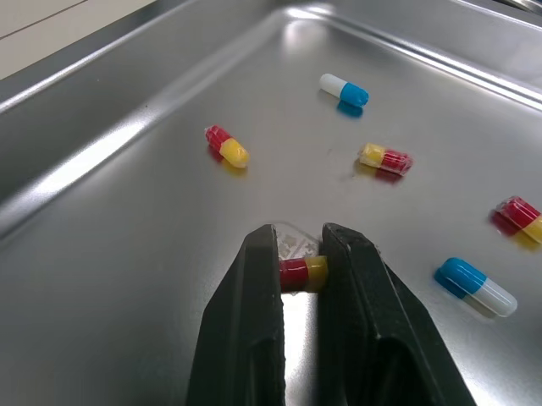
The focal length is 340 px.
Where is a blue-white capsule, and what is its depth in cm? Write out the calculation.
Pixel: (352, 95)
Endpoints: (320, 78), (367, 102)
Span in pixels = √((367 − 320)² + (102 − 78)²) = 53 px
Actual span ≈ 2.3 cm
Distance from the camera = focal length × actual span ÷ span in pixels = 340 × 2.3 ÷ 53 = 14.8 cm
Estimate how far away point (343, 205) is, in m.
0.11
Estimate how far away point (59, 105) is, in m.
0.10
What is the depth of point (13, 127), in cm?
9.1
